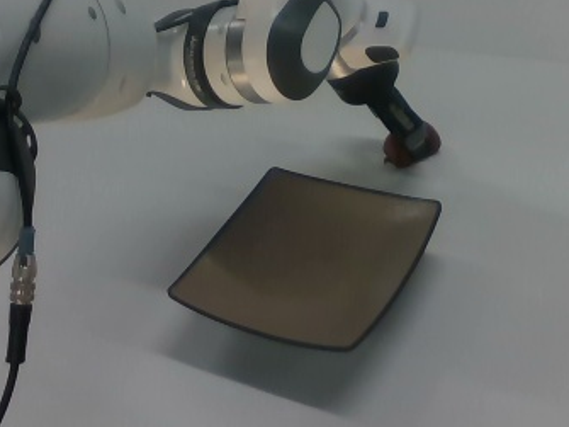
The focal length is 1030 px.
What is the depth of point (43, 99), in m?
0.70
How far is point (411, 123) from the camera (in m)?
1.08
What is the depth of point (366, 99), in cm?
107.7
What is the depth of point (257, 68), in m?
0.92
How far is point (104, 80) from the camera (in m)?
0.73
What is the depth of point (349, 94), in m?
1.07
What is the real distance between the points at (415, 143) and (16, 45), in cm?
56.0
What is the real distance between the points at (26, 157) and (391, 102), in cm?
52.0
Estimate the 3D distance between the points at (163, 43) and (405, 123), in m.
0.28
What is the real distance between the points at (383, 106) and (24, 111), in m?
0.48
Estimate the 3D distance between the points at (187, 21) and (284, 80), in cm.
12.3
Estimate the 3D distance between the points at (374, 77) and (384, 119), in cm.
7.4
